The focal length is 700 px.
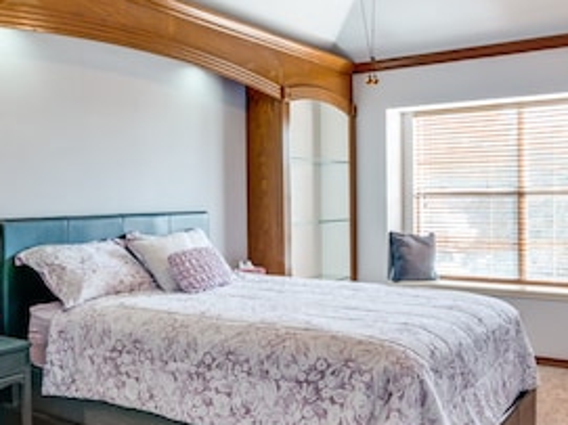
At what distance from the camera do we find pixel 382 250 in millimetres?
6170

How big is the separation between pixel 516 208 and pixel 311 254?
1.75 m

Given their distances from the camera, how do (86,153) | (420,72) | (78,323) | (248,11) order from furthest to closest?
1. (420,72)
2. (248,11)
3. (86,153)
4. (78,323)

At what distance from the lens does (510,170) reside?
5905mm

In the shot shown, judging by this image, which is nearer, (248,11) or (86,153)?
(86,153)

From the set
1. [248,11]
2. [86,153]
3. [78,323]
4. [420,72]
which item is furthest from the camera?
[420,72]

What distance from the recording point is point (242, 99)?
5337mm

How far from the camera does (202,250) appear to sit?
4.01m

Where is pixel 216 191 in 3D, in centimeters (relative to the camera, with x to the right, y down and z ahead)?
(-50, -16, 512)

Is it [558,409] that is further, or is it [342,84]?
[342,84]

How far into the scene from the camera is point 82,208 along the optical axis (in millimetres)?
4039

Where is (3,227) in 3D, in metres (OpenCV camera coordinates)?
(-1.43, 0.07, 3.49)

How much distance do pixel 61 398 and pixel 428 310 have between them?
174cm

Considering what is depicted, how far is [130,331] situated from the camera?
3.01 metres

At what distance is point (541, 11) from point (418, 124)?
5.08ft

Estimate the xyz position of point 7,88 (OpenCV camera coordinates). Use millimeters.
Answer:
(-1463, -653, 3595)

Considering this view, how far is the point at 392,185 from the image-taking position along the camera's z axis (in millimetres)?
6252

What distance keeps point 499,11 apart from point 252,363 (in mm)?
3670

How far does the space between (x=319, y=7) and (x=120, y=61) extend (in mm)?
1736

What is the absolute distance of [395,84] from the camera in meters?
6.05

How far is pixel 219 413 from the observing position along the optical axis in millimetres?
2709

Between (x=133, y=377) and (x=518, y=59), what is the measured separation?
13.1ft

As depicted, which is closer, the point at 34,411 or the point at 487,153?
the point at 34,411
